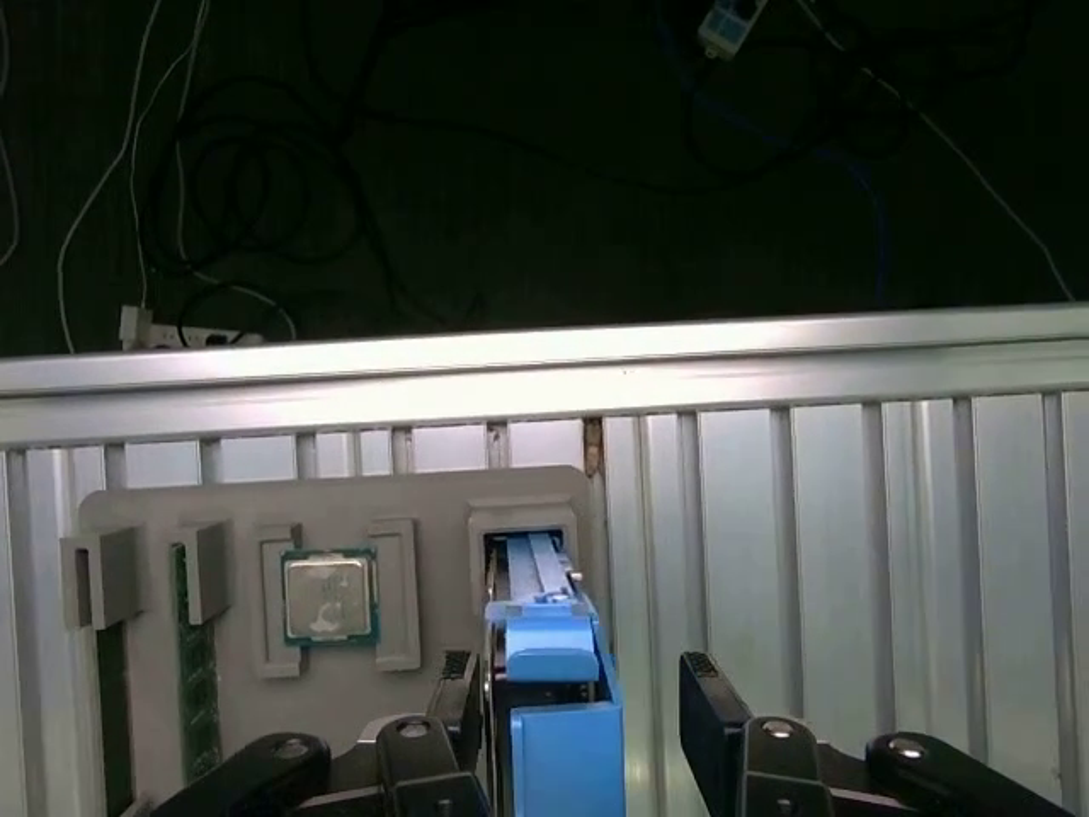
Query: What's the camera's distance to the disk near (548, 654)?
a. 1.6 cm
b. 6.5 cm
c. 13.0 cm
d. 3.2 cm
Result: c.
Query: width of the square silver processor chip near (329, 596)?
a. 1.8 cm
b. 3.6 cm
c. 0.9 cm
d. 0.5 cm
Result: b.
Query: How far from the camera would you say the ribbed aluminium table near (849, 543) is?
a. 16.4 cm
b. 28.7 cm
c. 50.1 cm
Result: b.
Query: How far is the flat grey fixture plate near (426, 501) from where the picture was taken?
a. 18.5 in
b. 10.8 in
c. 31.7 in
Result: b.
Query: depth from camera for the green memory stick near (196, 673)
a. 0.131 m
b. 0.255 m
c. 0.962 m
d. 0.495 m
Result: b.
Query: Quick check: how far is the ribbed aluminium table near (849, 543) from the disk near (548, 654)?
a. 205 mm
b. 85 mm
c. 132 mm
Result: a.
